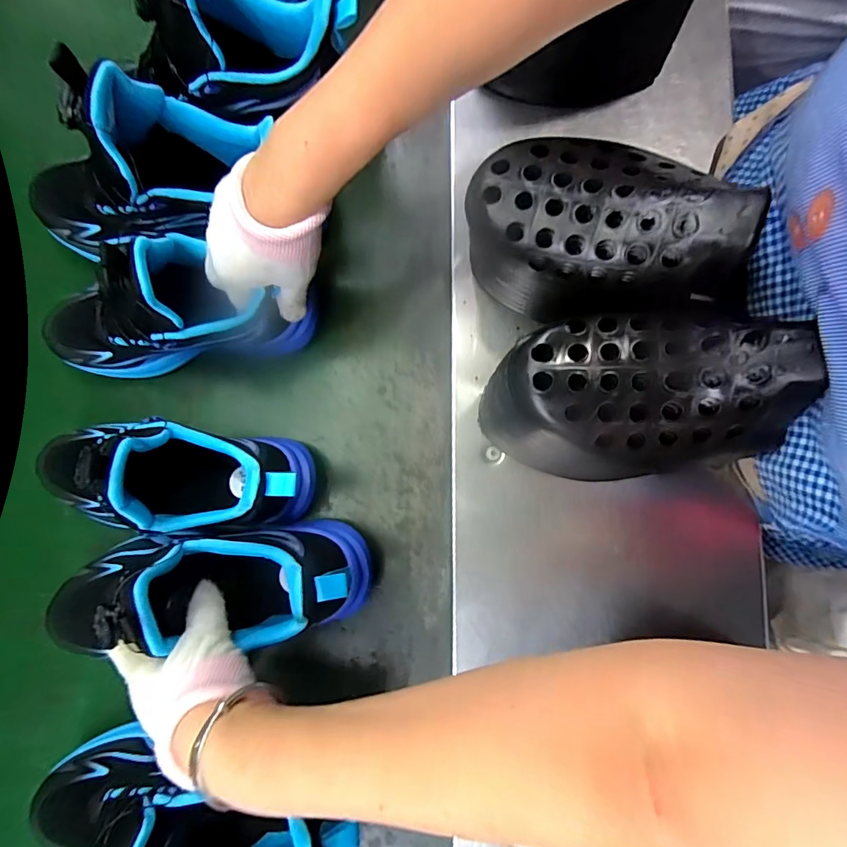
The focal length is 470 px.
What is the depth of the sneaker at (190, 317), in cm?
36.6
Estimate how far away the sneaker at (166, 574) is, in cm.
32.9
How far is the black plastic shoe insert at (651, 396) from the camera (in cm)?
24.4
